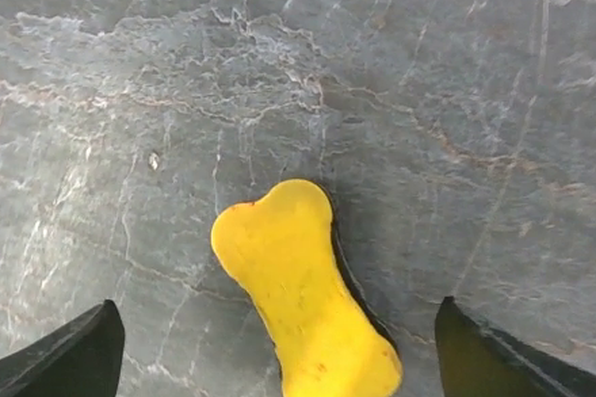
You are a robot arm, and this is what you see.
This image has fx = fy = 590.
In this image, the depth of the yellow eraser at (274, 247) is roughly 16.9 centimetres.
